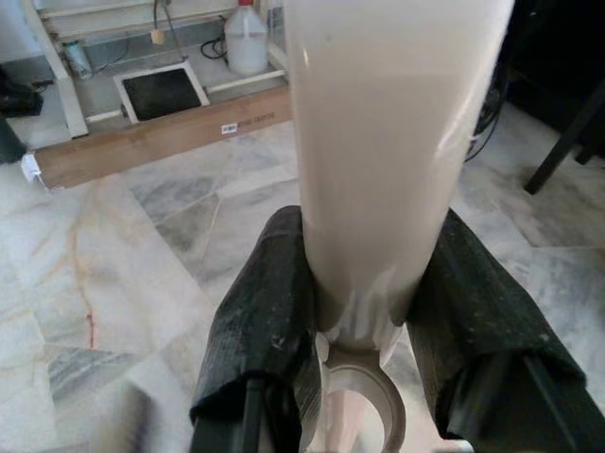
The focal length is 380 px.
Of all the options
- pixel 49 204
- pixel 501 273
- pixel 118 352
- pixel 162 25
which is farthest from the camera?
pixel 162 25

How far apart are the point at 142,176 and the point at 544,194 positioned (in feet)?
3.69

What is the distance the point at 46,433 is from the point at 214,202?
58.3cm

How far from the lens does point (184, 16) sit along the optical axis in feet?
4.11

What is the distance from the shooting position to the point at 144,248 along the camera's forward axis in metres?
0.91

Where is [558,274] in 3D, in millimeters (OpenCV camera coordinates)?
(603, 124, 914)

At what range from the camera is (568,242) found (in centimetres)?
97.8

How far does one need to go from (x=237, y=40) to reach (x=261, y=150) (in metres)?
0.43

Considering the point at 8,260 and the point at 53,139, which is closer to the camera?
the point at 8,260

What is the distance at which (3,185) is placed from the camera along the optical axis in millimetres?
1016

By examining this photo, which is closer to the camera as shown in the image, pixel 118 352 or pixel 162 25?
pixel 118 352

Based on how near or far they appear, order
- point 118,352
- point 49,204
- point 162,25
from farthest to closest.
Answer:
1. point 162,25
2. point 49,204
3. point 118,352

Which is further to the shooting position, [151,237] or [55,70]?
[55,70]

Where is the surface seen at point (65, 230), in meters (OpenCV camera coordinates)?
(-0.584, 0.021, 0.934)

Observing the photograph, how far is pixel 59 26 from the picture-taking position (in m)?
1.13

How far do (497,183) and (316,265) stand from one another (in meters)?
1.18

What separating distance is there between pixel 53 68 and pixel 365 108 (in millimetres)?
1410

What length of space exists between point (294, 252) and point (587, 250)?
114.5cm

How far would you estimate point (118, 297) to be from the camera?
0.84 metres

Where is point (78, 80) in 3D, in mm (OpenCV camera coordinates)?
(-766, -480, 1299)

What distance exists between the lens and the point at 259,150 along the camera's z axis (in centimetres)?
115.0

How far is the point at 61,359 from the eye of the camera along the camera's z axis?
0.76m

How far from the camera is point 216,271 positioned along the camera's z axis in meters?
0.89
